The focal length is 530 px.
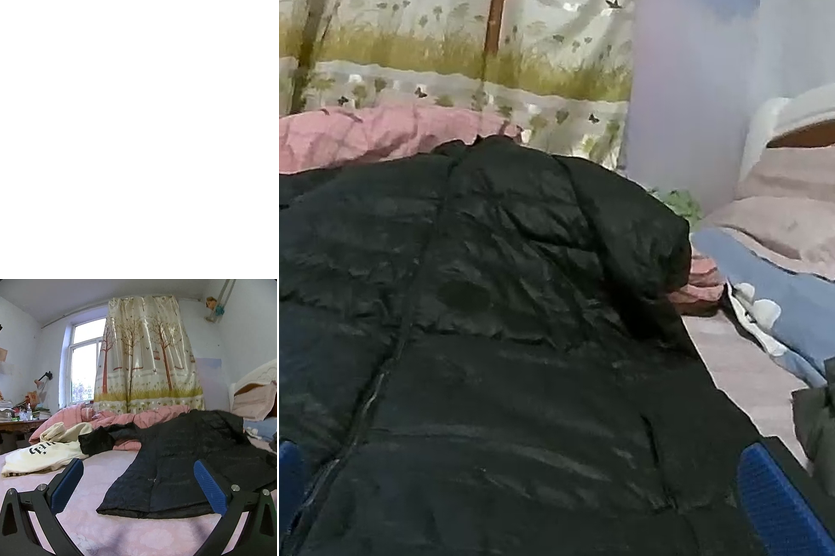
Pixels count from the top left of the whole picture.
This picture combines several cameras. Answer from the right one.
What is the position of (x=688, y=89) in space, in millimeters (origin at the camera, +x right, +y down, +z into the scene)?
(370, -522, 1363)

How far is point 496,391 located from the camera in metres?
0.33

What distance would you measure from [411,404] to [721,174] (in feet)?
4.36

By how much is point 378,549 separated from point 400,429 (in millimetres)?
94

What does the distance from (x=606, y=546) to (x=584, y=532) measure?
0.01 meters

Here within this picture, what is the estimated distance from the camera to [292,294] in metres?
0.42

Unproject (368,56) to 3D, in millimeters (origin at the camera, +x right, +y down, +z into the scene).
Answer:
(-438, -528, 1104)

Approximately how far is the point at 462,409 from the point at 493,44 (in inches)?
44.38

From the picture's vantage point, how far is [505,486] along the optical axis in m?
0.23

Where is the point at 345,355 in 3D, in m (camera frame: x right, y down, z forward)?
(-0.145, 0.053, 0.337)

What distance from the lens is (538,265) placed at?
19.37 inches

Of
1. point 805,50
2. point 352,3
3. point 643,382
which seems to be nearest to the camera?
point 643,382

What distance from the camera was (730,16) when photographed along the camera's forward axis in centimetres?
133.1

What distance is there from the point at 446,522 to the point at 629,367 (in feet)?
0.81

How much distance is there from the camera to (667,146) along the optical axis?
54.86 inches

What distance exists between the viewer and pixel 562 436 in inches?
11.34

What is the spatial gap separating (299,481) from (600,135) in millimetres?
1298

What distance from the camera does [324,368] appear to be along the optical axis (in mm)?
311

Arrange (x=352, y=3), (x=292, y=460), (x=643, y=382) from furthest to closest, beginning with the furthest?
1. (x=352, y=3)
2. (x=643, y=382)
3. (x=292, y=460)

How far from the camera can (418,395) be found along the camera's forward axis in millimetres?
302

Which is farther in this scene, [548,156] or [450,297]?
[548,156]

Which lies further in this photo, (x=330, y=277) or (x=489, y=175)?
(x=489, y=175)

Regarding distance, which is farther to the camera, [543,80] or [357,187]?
[543,80]
